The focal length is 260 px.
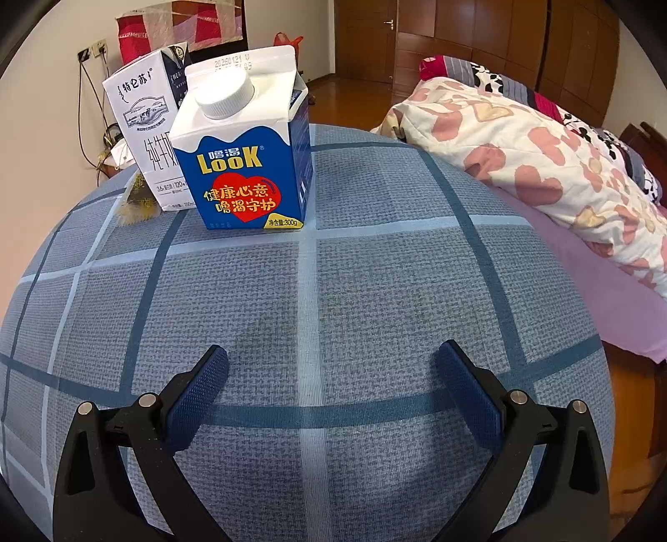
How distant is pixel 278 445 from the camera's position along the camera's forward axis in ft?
0.29

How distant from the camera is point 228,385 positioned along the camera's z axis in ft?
0.35

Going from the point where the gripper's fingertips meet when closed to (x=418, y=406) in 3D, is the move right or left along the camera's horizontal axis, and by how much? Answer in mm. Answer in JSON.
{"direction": "right", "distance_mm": 37}

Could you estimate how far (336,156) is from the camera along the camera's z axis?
20.7 cm

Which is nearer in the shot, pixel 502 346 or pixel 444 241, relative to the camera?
pixel 502 346

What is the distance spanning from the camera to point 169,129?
0.12 meters

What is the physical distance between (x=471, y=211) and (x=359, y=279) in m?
0.10

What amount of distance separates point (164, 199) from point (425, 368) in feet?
0.71

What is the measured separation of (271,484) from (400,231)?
0.498ft

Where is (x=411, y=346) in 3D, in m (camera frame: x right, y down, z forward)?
(0.038, 0.033, 0.112)

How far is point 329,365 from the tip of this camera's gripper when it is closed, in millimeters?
19

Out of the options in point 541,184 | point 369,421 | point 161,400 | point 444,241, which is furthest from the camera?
point 541,184

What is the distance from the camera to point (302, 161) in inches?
5.93

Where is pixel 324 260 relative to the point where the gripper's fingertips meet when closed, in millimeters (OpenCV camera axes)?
(-4, -44, 16)

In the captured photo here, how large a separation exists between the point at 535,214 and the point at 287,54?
54.2 centimetres

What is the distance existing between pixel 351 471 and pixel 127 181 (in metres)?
0.33

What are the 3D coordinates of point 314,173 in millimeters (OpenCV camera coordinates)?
(-12, -80, 195)

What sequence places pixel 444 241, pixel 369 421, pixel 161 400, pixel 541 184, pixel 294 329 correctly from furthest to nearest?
1. pixel 541 184
2. pixel 444 241
3. pixel 294 329
4. pixel 369 421
5. pixel 161 400

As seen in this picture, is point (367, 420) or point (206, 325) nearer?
point (367, 420)

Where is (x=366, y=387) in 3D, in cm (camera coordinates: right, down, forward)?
(1.6, 4.9, 10.3)

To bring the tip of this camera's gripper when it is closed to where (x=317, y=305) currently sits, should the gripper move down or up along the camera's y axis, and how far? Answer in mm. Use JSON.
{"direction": "up", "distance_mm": 21}

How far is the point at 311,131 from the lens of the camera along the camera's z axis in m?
0.24

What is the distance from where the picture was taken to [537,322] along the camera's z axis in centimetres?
10.8

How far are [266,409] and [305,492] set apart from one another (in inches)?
1.64

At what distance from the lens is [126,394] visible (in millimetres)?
97

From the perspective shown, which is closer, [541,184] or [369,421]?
[369,421]

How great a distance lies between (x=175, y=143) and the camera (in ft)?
0.37
